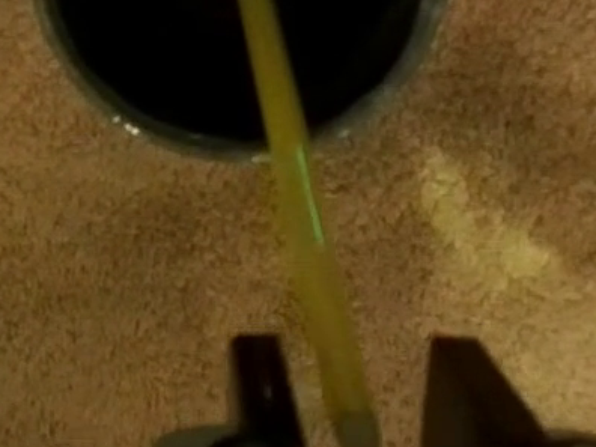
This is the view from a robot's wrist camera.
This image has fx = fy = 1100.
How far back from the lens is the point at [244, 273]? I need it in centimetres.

Approx. 30.8 centimetres

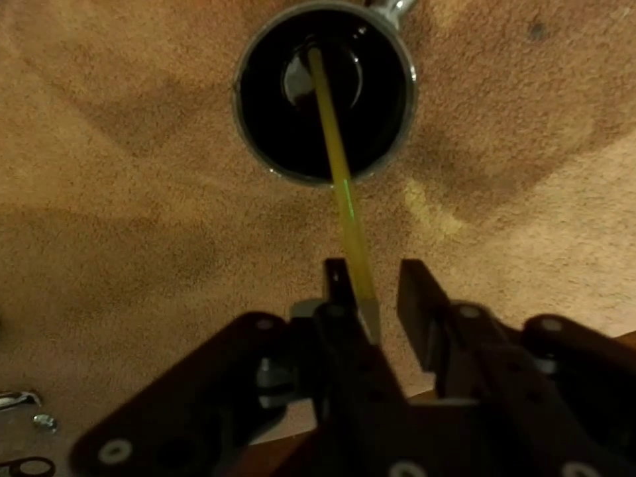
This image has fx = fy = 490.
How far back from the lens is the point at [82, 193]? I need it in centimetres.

Approx. 29.9 centimetres

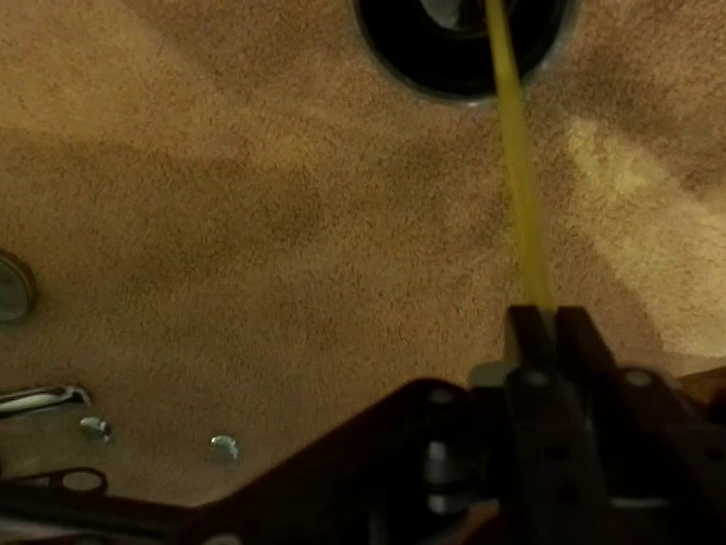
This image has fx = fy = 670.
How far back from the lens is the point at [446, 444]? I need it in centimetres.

Approx. 11.5 centimetres

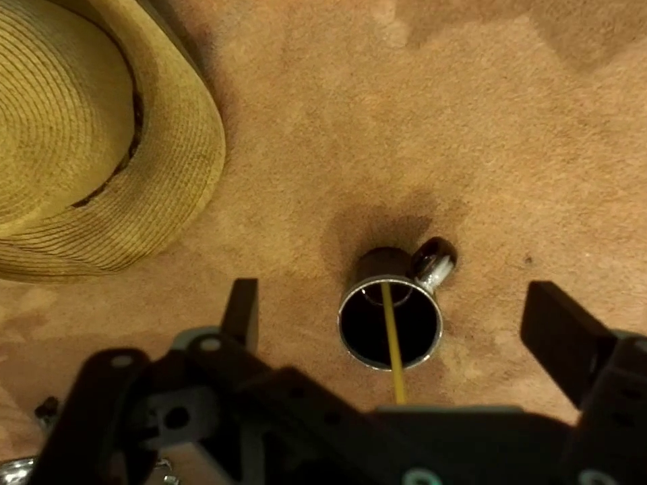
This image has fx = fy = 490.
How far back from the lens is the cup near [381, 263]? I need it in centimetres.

Approx. 38.3 centimetres

